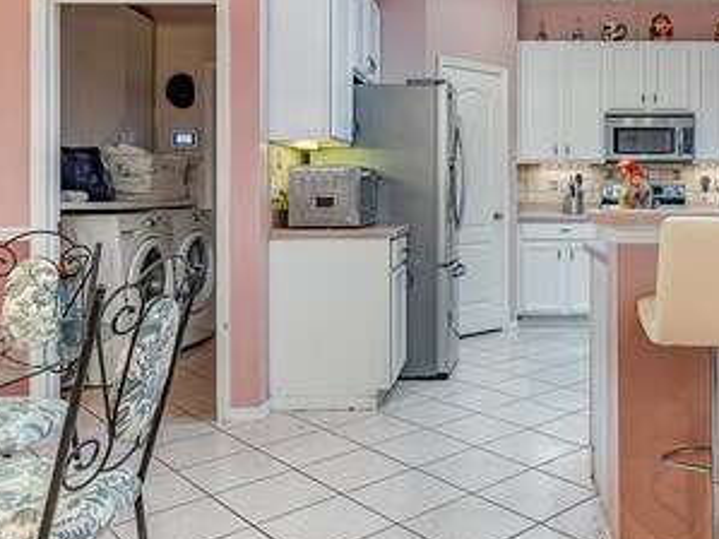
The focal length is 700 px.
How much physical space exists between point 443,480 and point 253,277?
4.61 feet

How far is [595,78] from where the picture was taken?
5.63 meters

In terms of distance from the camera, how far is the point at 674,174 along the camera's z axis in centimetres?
585

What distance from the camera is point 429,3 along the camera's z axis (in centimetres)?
497

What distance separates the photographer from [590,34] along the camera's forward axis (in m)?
5.88

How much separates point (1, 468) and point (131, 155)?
131 inches

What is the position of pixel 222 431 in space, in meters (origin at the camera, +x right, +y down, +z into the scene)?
(-0.60, 0.74, 3.63)

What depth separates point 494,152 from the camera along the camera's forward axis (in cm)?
542

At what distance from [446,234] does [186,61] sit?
3.30m

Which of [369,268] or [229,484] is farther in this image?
[369,268]

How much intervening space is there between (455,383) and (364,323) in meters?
0.83

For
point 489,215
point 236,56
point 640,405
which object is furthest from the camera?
point 489,215

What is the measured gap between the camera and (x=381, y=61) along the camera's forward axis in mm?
5115

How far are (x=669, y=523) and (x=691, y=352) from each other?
1.68 ft

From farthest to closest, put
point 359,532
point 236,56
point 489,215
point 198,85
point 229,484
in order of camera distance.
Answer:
point 198,85, point 489,215, point 236,56, point 229,484, point 359,532

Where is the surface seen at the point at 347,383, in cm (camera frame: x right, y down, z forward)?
(-3, 57, 377)

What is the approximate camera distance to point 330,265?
3.71 metres

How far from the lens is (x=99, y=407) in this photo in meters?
4.16

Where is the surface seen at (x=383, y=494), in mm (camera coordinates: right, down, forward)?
(115, 832, 2777)

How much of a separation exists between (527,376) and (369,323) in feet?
3.82

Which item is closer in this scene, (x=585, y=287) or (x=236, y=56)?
(x=236, y=56)

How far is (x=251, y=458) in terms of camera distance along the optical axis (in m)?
3.26

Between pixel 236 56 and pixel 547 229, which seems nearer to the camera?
pixel 236 56
